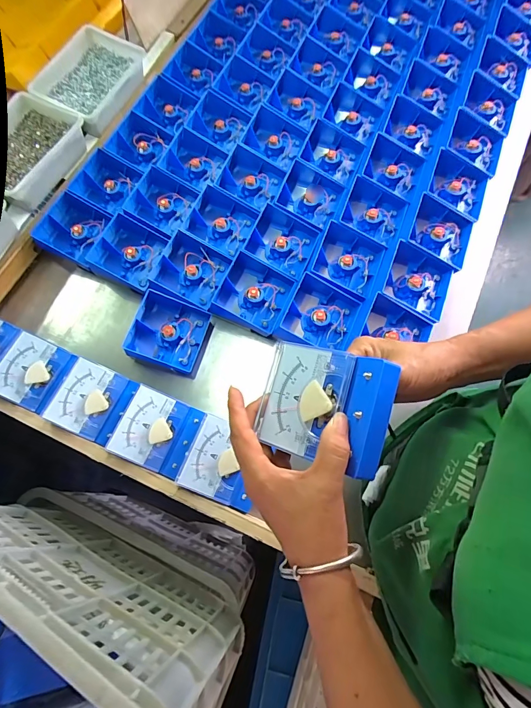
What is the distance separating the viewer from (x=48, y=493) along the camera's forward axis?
0.623 meters

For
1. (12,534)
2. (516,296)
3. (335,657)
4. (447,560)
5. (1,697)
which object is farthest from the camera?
(516,296)

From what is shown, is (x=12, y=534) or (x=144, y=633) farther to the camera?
(x=12, y=534)

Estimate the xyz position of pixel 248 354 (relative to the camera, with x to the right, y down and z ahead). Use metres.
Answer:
(-0.026, 0.000, 0.542)

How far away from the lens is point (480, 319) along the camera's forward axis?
1.444 meters

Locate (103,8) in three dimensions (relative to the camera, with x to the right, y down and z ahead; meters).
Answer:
(-0.332, -0.709, 0.744)

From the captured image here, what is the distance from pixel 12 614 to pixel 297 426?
284mm

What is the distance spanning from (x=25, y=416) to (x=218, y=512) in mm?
279

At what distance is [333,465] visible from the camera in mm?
253

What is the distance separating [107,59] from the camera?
61.9cm

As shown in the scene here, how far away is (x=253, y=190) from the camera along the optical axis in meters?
0.579

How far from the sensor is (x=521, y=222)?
4.940ft

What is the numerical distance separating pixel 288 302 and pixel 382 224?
0.192 meters

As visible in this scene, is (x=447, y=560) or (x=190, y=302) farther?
(x=190, y=302)

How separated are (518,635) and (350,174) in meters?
0.607

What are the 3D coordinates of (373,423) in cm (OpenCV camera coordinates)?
(8.0, 5.1, 26.8)

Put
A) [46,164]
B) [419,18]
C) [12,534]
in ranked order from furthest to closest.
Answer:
[419,18] → [46,164] → [12,534]

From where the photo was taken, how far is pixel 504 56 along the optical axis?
631 mm

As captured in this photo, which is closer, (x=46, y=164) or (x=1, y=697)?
(x=1, y=697)

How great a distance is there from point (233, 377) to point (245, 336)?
66mm

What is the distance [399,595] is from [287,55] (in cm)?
84.5

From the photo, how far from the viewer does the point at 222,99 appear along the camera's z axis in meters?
0.619

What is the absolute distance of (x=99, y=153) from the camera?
1.889 feet
